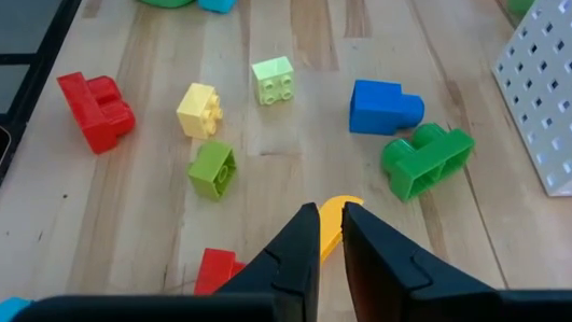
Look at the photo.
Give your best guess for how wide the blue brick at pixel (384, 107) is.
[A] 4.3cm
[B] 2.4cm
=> A
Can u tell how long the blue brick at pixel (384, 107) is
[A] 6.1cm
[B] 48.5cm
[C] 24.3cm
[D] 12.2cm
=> A
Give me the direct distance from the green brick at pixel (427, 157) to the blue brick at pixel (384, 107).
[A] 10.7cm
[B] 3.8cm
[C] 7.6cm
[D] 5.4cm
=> D
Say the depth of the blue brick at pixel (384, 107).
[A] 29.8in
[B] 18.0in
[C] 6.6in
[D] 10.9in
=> D
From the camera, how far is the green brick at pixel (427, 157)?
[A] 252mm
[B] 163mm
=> A
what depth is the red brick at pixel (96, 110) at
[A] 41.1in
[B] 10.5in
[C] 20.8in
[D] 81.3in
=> B
